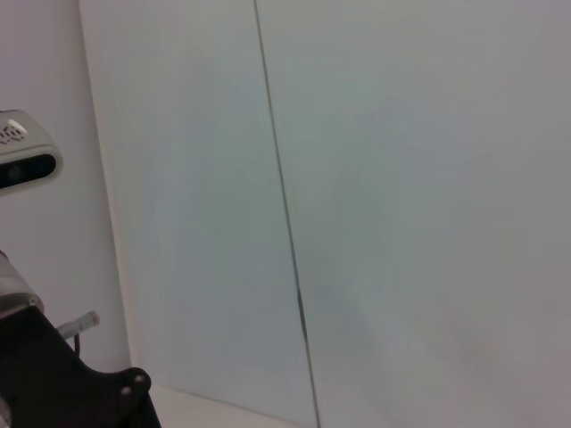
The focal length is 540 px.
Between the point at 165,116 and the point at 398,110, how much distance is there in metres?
0.353

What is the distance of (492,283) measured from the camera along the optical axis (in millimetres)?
416

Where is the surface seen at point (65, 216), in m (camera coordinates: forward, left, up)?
(0.787, 0.327, -0.001)

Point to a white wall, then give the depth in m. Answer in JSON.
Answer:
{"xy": [401, 178], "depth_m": 0.457}

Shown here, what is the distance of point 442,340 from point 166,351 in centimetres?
45.9

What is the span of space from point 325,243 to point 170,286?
306 millimetres

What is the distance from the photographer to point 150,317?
0.799 meters

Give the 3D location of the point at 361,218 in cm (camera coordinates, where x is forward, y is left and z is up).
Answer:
(49.2, -6.4, -0.3)

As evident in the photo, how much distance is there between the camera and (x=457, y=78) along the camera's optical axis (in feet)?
1.350

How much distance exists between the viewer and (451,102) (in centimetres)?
41.7

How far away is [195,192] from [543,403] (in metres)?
0.442

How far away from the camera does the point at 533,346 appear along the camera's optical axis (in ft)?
1.318

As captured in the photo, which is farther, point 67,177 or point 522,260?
point 67,177

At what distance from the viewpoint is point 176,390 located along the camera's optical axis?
0.777m

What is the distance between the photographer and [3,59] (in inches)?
28.87

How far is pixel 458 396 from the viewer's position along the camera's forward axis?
0.452 meters

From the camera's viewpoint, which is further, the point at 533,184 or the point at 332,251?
the point at 332,251

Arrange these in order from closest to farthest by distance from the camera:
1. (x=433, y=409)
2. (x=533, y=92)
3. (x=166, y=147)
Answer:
(x=533, y=92) → (x=433, y=409) → (x=166, y=147)
